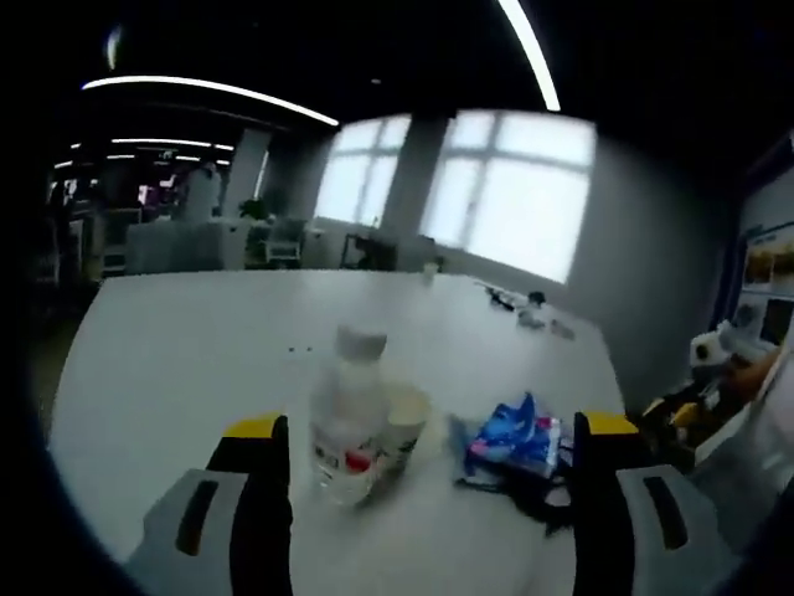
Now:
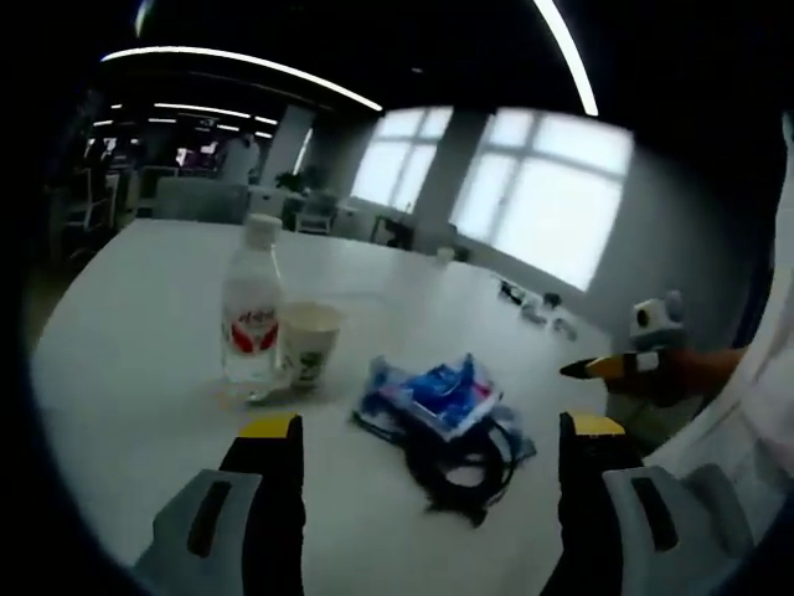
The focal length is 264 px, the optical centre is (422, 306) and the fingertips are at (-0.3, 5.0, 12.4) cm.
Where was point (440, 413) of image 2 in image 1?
[531, 456]
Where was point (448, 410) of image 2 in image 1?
[531, 448]
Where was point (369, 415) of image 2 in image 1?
[471, 476]
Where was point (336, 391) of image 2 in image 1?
[425, 460]
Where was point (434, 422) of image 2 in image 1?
[533, 467]
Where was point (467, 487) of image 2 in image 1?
[567, 506]
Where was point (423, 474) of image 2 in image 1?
[533, 511]
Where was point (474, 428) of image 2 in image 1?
[558, 459]
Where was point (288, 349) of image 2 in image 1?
[381, 445]
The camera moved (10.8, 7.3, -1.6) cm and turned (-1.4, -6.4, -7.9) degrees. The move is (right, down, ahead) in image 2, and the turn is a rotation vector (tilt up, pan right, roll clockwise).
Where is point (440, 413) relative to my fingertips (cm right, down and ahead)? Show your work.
Match in image 1: (531, 456)
Lens distortion: too large to triangulate
Depth ≈ 25.0 cm
Right of the camera ≈ 1.8 cm
Down from the camera ≈ 10.8 cm
Offset = (right, down, depth) - fingertips = (1.8, 10.8, 25.0) - (-0.3, 5.0, 12.4) = (2.1, 5.8, 12.6) cm
Between the fingers? no
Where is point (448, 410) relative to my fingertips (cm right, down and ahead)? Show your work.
Match in image 1: (531, 448)
Lens distortion: too large to triangulate
Depth ≈ 26.1 cm
Right of the camera ≈ 2.7 cm
Down from the camera ≈ 10.9 cm
Offset = (right, down, depth) - fingertips = (2.7, 10.9, 26.1) - (-0.3, 5.0, 12.4) = (3.0, 5.9, 13.7) cm
Between the fingers? no
